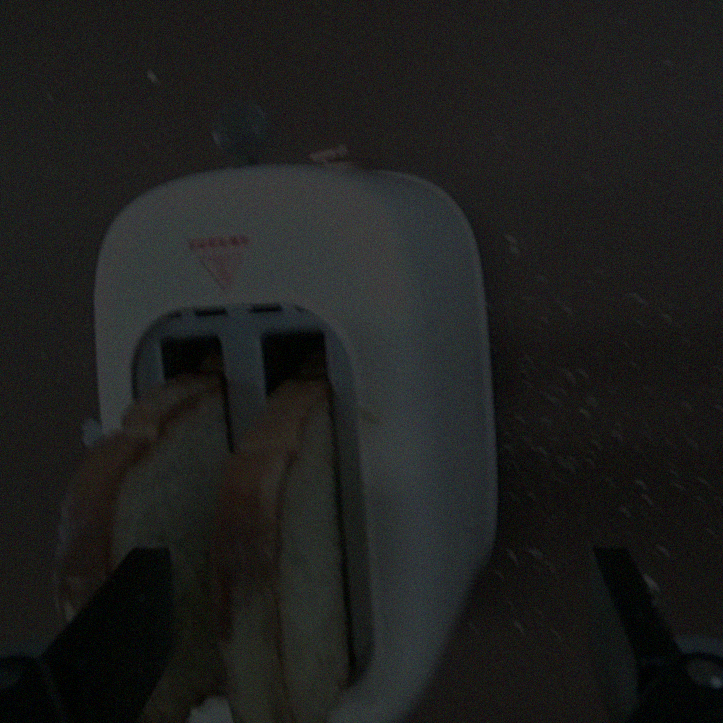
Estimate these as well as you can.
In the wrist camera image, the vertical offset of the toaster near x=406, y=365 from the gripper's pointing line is 18 mm up.
